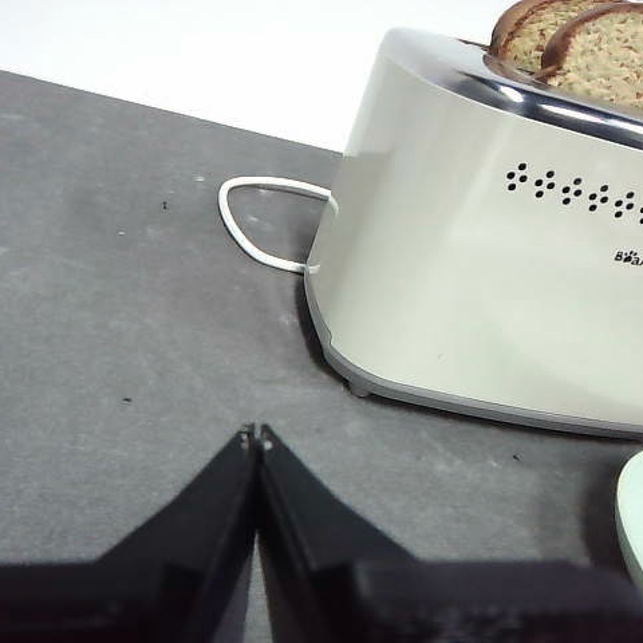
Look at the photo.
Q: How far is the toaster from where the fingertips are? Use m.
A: 0.203 m
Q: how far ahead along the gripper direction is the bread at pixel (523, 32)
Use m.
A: 0.254 m
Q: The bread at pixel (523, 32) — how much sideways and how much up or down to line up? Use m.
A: 0.147 m right, 0.103 m up
